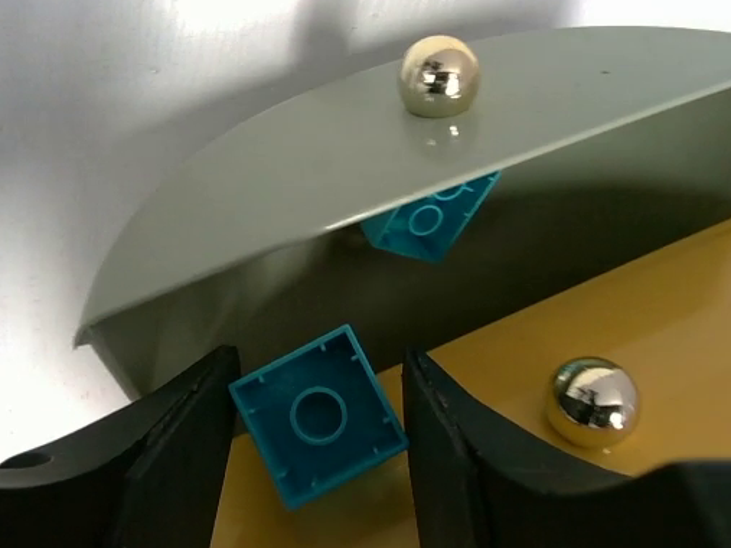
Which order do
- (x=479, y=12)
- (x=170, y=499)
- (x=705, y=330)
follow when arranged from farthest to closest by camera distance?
(x=479, y=12)
(x=705, y=330)
(x=170, y=499)

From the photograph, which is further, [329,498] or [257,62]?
[257,62]

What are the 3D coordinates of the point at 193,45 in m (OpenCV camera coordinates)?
(-0.056, -0.075, 0.182)

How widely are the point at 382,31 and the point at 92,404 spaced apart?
20.8 cm

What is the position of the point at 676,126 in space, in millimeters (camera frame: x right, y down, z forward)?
(97, -46, 179)

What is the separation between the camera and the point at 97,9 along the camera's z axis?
0.540ft

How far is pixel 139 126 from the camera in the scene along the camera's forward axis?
0.625 ft

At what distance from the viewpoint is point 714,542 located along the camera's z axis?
31 millimetres

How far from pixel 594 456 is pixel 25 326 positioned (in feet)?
0.685

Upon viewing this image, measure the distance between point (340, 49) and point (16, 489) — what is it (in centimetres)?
18.9

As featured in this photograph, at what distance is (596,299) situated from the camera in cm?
17.6

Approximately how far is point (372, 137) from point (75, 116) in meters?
0.102

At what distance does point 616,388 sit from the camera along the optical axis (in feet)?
0.455

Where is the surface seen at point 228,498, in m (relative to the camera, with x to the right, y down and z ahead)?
(-0.036, 0.059, 0.145)

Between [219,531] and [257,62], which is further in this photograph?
[257,62]

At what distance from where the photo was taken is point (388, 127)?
15.4 centimetres

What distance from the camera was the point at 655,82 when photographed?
154mm

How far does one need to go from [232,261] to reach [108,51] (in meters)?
0.098

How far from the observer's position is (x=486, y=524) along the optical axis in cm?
6.1

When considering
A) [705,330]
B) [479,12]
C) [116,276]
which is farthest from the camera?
[479,12]

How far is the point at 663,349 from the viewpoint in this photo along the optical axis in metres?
0.160

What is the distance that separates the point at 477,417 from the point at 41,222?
6.87 inches

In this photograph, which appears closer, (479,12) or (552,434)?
(552,434)
